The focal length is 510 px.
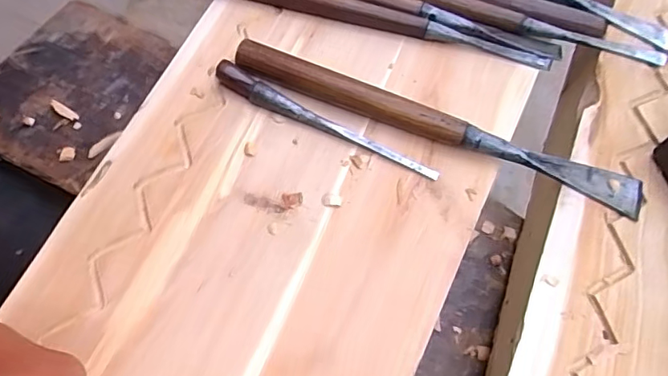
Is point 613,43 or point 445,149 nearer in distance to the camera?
point 445,149

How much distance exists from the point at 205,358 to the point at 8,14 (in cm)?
117.2

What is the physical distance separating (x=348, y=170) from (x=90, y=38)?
25.8cm

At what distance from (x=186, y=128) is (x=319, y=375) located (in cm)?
16.1

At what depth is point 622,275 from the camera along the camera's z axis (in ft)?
0.909

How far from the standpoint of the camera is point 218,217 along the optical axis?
282 millimetres

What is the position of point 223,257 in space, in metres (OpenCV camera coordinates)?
(-0.058, 0.037, 0.272)

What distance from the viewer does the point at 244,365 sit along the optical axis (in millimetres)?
247

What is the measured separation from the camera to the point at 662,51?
1.138 feet

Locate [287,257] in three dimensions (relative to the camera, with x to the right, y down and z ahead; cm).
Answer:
(-2.5, 3.7, 27.5)

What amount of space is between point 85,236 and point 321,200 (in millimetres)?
127

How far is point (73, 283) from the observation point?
0.260 m

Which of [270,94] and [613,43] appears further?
[613,43]

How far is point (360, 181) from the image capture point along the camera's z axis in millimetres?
300

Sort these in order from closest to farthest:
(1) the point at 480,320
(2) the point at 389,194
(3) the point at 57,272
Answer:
(3) the point at 57,272
(2) the point at 389,194
(1) the point at 480,320

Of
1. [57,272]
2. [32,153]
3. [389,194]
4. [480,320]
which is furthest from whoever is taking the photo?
[32,153]

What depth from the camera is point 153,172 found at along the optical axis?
0.290m

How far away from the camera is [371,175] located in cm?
30.2

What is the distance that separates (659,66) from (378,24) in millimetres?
190

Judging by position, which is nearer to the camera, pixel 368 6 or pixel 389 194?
pixel 389 194

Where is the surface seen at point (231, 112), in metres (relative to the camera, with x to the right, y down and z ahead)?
(-0.062, -0.046, 0.314)

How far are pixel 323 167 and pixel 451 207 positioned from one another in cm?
7.8

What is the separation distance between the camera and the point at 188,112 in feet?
1.021
